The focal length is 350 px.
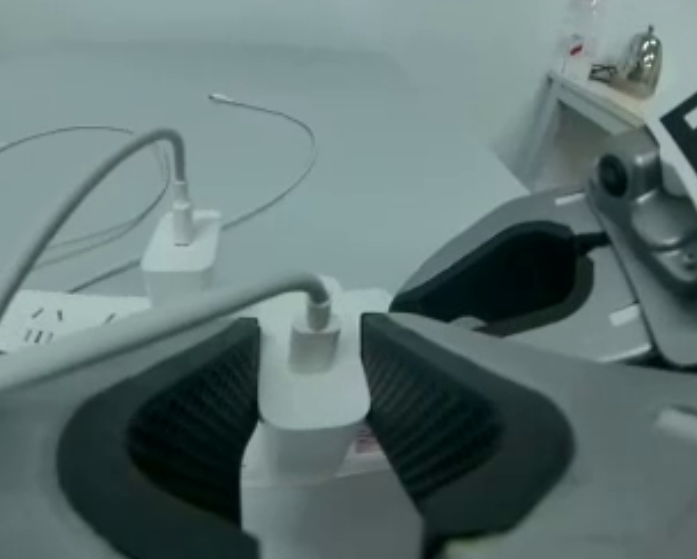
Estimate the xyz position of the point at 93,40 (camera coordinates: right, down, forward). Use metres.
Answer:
(-0.821, -0.700, 0.739)

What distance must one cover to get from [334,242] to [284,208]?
59mm

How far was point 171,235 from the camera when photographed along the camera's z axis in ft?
0.448

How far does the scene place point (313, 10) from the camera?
759 millimetres

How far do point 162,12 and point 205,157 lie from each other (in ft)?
2.709

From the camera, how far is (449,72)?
36.34 inches

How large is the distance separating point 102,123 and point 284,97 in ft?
0.904

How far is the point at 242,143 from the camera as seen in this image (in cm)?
36.7

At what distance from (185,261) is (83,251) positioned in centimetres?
16.6

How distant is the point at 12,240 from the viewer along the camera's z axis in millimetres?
213

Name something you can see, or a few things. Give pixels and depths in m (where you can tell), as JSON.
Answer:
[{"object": "white charger", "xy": [313, 431]}, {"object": "strip", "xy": [65, 320], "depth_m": 0.159}]

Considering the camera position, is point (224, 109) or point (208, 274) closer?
point (208, 274)

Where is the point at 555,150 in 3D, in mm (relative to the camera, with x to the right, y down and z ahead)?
(776, -421, 1134)

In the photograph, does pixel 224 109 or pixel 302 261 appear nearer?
pixel 302 261

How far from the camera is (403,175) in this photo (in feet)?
1.188

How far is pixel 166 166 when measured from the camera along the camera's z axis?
1.032 feet

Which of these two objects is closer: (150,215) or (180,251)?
(180,251)

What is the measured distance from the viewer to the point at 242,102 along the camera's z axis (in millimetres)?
448
